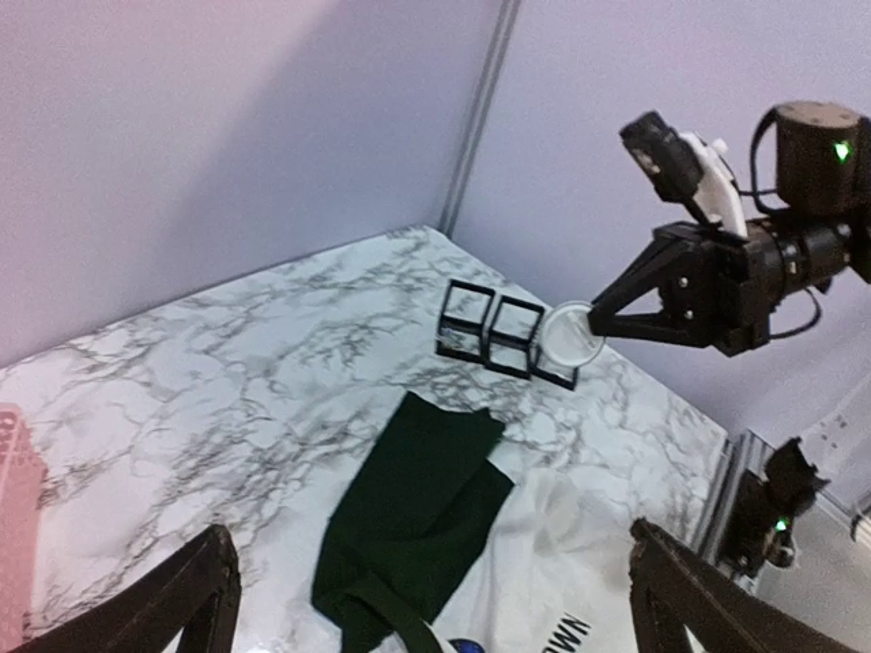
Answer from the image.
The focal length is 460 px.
estimated width of the brooch:
32 mm
